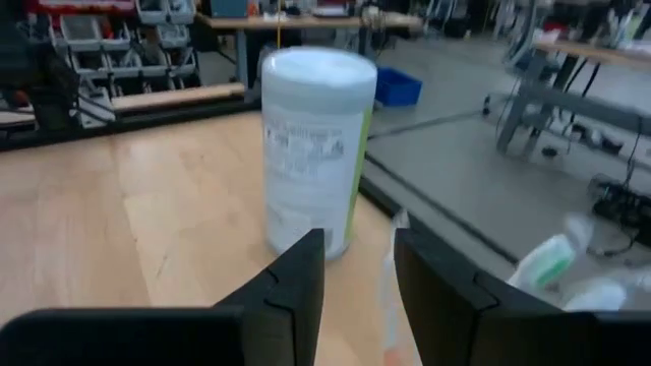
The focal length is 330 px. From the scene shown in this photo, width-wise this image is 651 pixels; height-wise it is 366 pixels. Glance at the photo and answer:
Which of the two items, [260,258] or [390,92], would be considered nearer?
[260,258]

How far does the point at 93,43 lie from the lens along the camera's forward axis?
1.722m

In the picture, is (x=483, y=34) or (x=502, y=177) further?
(x=483, y=34)

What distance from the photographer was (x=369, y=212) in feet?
1.520

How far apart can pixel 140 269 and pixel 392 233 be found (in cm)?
29.9

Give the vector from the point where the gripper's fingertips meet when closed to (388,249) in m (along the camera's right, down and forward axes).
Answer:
(0.066, 0.062, 0.299)

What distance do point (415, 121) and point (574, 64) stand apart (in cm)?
118.2

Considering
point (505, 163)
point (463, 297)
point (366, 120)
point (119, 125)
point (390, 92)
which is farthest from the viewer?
point (390, 92)

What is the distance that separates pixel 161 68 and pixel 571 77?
284.5 cm

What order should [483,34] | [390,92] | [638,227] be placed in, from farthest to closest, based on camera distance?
1. [483,34]
2. [390,92]
3. [638,227]

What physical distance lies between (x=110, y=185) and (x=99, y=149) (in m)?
0.117

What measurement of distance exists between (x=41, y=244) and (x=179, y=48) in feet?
6.349

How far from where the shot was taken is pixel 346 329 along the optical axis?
315 millimetres

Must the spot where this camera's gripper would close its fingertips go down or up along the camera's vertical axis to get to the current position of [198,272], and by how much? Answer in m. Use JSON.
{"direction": "down", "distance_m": 0.078}

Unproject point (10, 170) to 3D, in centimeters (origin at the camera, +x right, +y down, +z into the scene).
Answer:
(-46.4, -2.1, 47.7)

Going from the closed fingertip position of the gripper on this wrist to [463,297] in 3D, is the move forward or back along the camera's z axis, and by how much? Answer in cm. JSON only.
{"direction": "back", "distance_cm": 4.7}

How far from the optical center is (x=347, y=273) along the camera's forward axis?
0.371 m

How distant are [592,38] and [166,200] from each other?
8.841 ft

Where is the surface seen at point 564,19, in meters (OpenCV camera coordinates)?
(1.721, -1.194, 2.355)

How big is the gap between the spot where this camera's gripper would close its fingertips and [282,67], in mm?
214

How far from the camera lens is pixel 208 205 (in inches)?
17.62

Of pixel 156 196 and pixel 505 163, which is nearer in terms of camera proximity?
pixel 156 196

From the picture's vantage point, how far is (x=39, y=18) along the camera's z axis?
1606 mm

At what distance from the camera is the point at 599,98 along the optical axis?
7.090 ft

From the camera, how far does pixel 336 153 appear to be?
0.293 meters

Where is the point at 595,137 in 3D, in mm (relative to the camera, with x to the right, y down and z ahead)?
(1821, -316, 2200)

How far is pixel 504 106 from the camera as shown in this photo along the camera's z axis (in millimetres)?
3182
